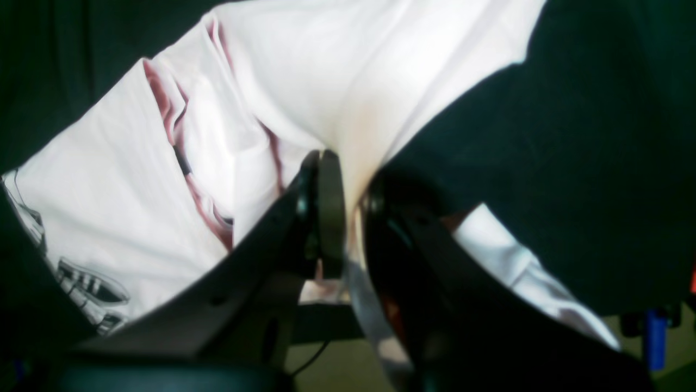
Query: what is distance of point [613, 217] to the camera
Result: 198mm.
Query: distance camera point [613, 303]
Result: 215mm.
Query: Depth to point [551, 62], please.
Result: 181mm.
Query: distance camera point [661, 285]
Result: 204mm.
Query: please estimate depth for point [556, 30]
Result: 176mm.
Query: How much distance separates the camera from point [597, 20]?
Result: 170mm.
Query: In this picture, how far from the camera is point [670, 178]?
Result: 185mm.
